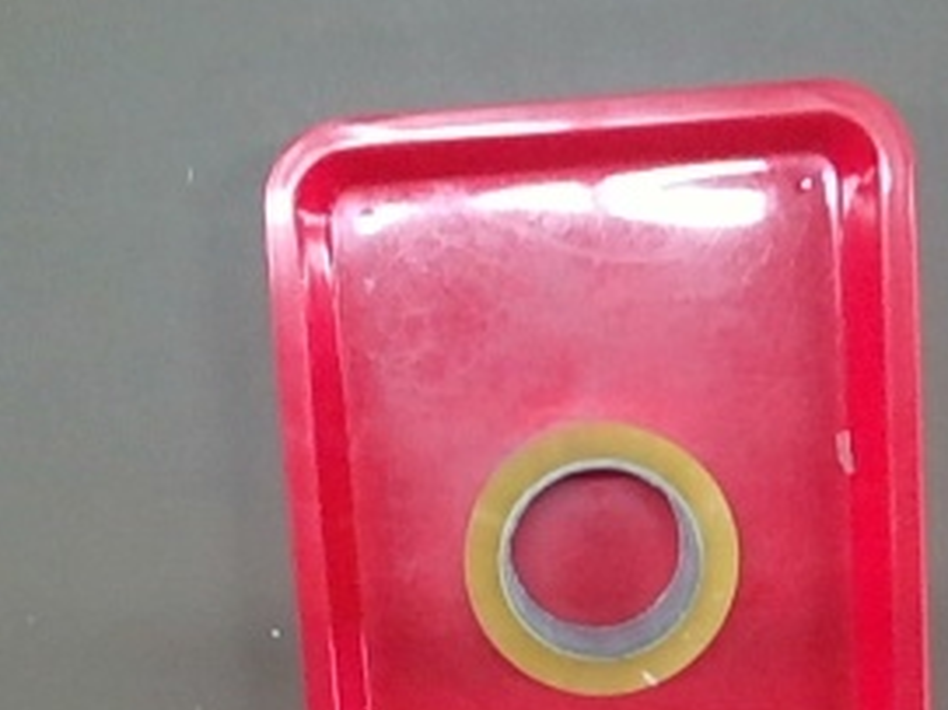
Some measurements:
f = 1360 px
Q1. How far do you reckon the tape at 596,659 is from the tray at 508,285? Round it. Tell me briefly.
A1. About 0.16m.

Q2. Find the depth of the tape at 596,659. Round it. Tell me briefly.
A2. I'd estimate 0.58m.

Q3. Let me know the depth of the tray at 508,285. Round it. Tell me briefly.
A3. Estimated at 0.59m.

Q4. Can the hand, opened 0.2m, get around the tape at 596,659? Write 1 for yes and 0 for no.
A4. 1

